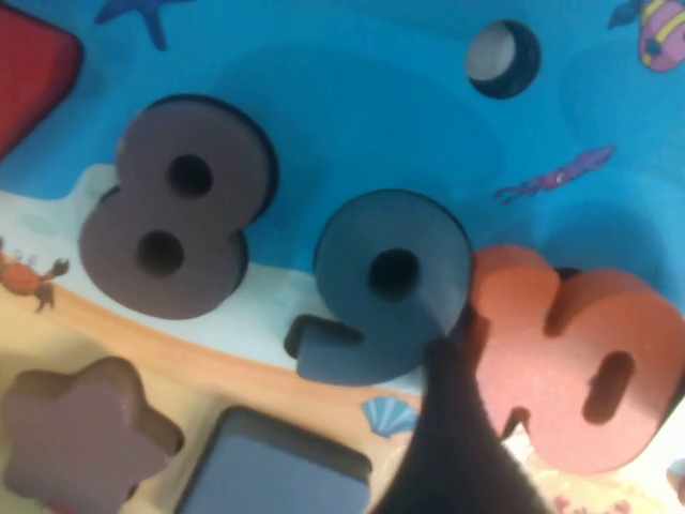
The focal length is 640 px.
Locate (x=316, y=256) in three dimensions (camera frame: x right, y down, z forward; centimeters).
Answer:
(-0.3, -0.1, 12.1)

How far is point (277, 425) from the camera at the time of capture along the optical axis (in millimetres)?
136

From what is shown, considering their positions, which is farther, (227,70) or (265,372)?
(265,372)

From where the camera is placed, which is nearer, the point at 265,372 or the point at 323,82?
the point at 323,82

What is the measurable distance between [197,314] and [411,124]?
2.06 inches

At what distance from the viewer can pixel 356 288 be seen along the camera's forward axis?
0.391 ft

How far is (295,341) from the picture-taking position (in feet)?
0.42

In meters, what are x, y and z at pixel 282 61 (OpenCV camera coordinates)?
(-0.009, -0.035, 0.112)

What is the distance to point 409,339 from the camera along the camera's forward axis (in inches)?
4.84

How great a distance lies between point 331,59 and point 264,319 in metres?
0.05

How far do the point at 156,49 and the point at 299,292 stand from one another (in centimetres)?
5.1

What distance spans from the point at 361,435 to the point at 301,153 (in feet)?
0.20

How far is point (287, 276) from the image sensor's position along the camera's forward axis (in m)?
0.12

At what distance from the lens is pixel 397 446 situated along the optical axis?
140 mm

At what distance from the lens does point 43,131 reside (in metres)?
0.12

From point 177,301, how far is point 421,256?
0.04 m

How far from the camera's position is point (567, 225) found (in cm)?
12.2

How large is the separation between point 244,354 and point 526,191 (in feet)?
0.21

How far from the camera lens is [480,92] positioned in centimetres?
11.5

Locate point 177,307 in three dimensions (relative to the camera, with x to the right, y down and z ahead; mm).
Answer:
(-29, 8, 120)
